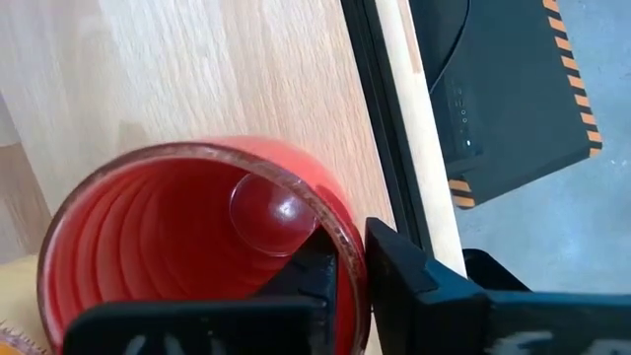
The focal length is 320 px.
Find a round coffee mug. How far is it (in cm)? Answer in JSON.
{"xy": [156, 238], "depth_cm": 12.5}
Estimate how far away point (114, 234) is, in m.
0.107
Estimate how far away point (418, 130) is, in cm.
20.8
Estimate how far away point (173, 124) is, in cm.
18.0
